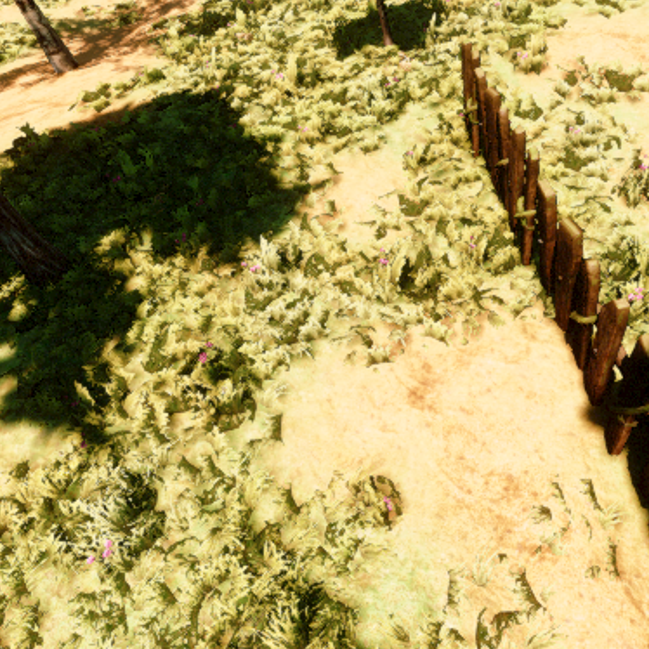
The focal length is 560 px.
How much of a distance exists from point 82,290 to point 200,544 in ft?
9.57

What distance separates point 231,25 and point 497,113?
23.6ft

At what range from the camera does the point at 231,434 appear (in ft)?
16.4

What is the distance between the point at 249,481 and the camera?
469 cm

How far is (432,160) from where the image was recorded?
653 cm

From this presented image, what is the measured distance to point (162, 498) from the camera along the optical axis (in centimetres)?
478

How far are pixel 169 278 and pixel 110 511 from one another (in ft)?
7.72

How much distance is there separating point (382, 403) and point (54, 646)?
9.21 ft

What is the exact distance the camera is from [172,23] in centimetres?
1190

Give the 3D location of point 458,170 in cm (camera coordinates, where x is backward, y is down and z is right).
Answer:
(-630, -184, 161)

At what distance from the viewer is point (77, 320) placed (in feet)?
19.2

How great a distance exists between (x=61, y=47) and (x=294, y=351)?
879 cm

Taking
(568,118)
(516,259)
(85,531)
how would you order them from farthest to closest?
1. (568,118)
2. (516,259)
3. (85,531)

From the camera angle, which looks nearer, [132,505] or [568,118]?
[132,505]

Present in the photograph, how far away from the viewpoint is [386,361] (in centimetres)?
522

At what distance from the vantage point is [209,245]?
6143mm

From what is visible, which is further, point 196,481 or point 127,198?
point 127,198

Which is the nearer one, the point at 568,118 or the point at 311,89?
the point at 568,118

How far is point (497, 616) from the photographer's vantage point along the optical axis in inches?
155

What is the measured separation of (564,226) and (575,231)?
10 cm

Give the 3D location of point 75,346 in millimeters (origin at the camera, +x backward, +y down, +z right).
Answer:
(-5655, 152, -2334)

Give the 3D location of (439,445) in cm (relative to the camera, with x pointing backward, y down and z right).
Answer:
(-468, 96, 97)

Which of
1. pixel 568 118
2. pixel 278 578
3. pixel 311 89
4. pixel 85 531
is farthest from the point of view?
pixel 311 89
